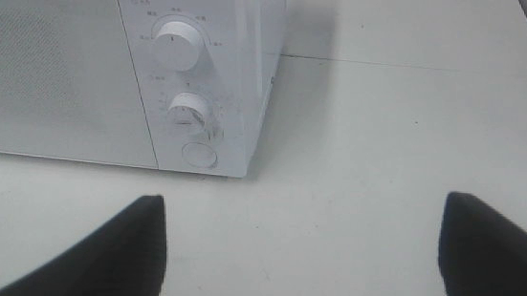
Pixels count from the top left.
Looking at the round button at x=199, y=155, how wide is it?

~1.4 in.

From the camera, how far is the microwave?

~14.5 in.

